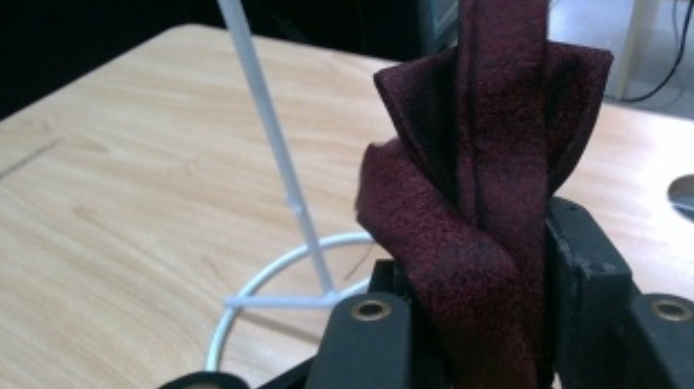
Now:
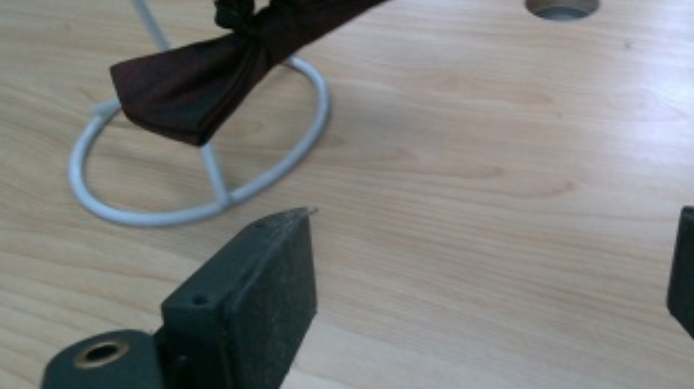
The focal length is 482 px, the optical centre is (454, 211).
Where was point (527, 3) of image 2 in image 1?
[669, 196]
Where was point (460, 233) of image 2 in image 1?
out of view
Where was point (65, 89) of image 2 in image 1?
[190, 257]
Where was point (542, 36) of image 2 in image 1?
out of view
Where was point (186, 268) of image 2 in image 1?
out of view
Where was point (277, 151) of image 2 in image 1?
hidden
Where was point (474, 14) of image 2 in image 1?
[615, 206]
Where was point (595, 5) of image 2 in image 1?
out of view
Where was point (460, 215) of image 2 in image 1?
out of view
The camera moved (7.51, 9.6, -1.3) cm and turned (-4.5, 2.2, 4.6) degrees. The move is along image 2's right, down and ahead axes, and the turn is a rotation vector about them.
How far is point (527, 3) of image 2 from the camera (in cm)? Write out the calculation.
Match in image 1: (669, 196)
Lens distortion: small
Corrected for the turn = (669, 196) rotated by (4.5, -2.2, -4.6) degrees = (645, 142)
Shift in y = 142 - 3 = 139 px
Pixels from centre = 142 - 211 = -69 px
Depth = (focal length * move down - pixels from centre * move ahead) / shift = (482 * 9.6 - (-69) * (-1.3)) / 139 = (4627.2 - 89.7) / 139 = 4537.5 / 139 = 32.6 cm
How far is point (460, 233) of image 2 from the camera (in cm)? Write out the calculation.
Match in image 1: out of view, so can't triangulate
Depth by eye: about 20.4 cm
